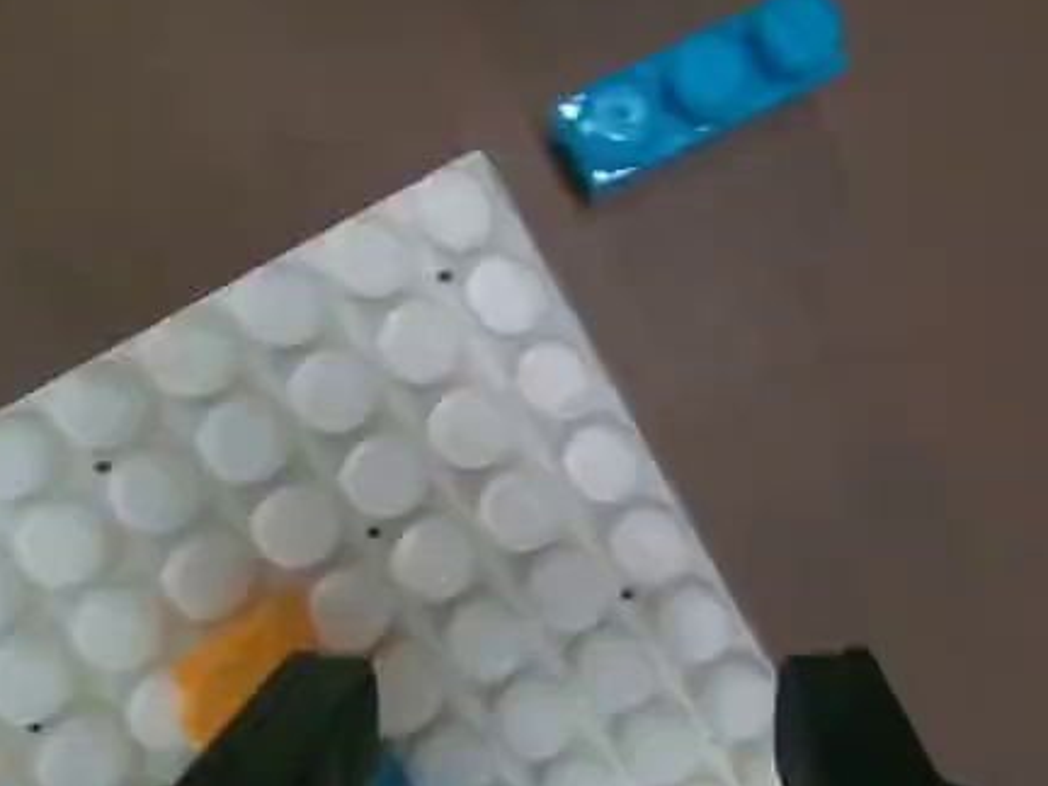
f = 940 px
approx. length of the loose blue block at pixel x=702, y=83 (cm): 11
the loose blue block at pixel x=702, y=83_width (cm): 3
